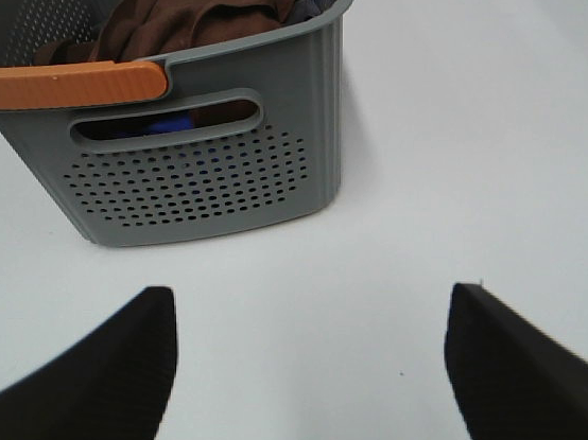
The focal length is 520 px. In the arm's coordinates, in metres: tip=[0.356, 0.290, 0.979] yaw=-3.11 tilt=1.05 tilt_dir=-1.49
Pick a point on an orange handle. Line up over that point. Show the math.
Orange handle: pixel (69, 83)
Spot straight below the gripper: below the picture
Offset right in the picture: about -0.136 m
Offset up in the picture: about 0.175 m
Picture right, in the arm's axes = (cos(yaw), sin(yaw)) = (cos(-3.11), sin(-3.11)) = (-1.000, -0.032)
Picture up, in the arm's axes = (-sin(yaw), cos(yaw)) = (0.032, -1.000)
Move = offset right * picture right + offset up * picture up = -0.136 * (-1.000, -0.032) + 0.175 * (0.032, -1.000) = (0.142, -0.171) m
Target = tip + move = (0.356, 0.290) + (0.142, -0.171) = (0.498, 0.119) m
Length of the move = sqrt(0.142^2 + (-0.171)^2) = 0.222 m
Already lined up (within 0.02 m)? 0.222 >= 0.02, so no
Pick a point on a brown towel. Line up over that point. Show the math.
Brown towel: pixel (218, 7)
Spot straight below the gripper: below the picture
Offset right in the picture: about -0.078 m
Offset up in the picture: about 0.320 m
Picture right, in the arm's axes = (cos(yaw), sin(yaw)) = (cos(-3.11), sin(-3.11)) = (-1.000, -0.032)
Picture up, in the arm's axes = (-sin(yaw), cos(yaw)) = (0.032, -1.000)
Move = offset right * picture right + offset up * picture up = -0.078 * (-1.000, -0.032) + 0.320 * (0.032, -1.000) = (0.088, -0.318) m
Target = tip + move = (0.356, 0.290) + (0.088, -0.318) = (0.444, -0.028) m
Length of the move = sqrt(0.088^2 + (-0.318)^2) = 0.330 m
Already lined up (within 0.02 m)? 0.330 >= 0.02, so no
